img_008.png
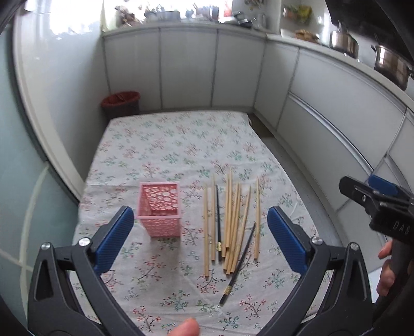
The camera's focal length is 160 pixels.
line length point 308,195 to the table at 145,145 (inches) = 36
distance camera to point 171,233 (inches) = 12
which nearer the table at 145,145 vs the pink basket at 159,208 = pink basket
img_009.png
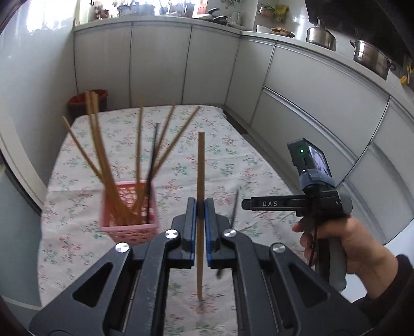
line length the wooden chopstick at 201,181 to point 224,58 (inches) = 49
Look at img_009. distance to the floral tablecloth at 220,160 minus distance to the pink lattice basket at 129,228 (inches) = 10
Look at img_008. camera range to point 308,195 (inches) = 30
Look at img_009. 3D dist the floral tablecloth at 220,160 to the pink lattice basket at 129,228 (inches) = 12
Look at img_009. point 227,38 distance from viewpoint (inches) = 36
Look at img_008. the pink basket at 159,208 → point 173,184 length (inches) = 4
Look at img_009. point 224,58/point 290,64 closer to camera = point 290,64
